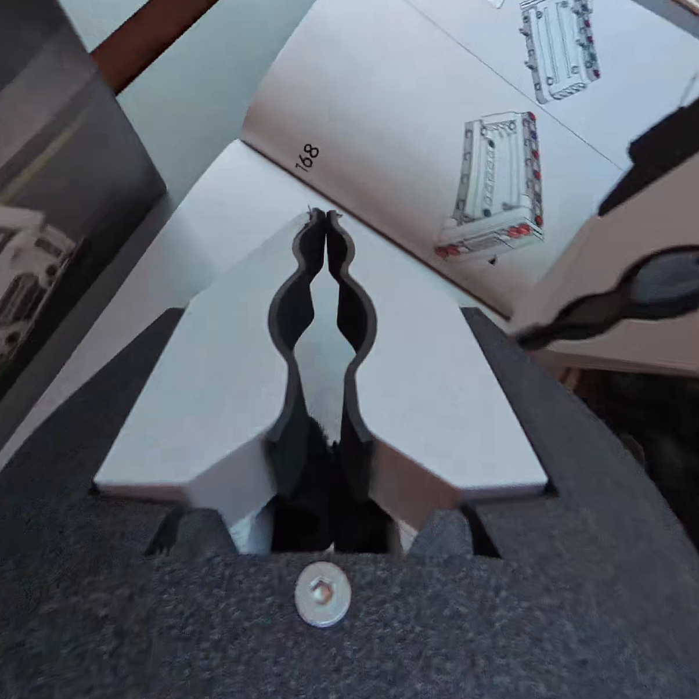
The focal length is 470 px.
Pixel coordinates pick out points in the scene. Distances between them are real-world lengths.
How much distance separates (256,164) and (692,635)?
6.95 inches

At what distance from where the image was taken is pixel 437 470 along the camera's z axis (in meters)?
0.07

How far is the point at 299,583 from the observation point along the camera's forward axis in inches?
2.21

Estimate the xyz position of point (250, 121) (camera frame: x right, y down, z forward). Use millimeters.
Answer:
(-40, -92, 172)

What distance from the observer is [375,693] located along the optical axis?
0.162 ft

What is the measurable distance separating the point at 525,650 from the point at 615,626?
0.035ft

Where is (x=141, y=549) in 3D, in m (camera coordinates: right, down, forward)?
(-0.026, 0.023, 0.061)

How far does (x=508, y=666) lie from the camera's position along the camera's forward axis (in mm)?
52

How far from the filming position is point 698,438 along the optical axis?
0.20 meters

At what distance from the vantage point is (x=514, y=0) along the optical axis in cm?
20.3

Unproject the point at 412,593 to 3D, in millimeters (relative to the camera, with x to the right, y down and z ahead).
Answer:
(6, 25, 56)

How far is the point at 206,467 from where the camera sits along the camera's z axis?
0.226ft

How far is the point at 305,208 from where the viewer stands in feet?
0.60

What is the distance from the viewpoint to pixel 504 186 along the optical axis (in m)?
0.19
